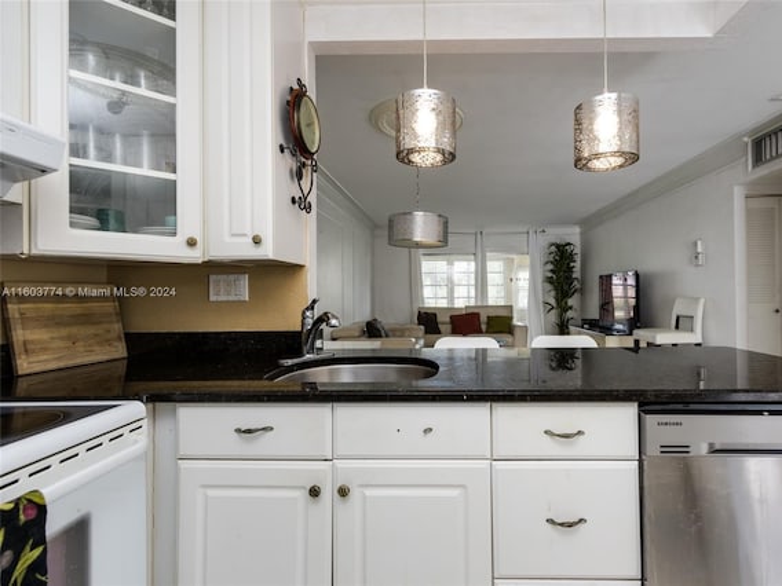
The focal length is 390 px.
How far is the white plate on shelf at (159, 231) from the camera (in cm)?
134.8
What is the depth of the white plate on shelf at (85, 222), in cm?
120.7
